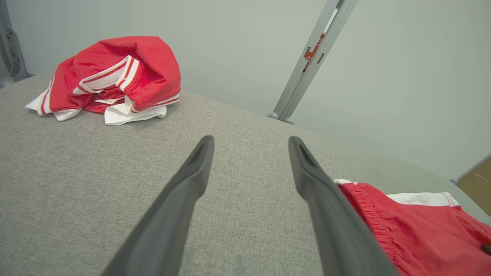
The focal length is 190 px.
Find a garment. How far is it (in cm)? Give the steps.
Position in the image: (118, 81)
Endpoints: (45, 90), (179, 73)
Span in pixels = √((179 - 45)² + (90 - 73)²) = 135 px
Physical span ≈ 18.1 cm
Distance from the camera = focal length × physical span / span in pixels = 190 × 18.1 / 135 = 25.5 cm
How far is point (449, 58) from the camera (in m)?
0.583
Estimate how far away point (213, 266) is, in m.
0.160
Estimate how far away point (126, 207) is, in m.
0.173
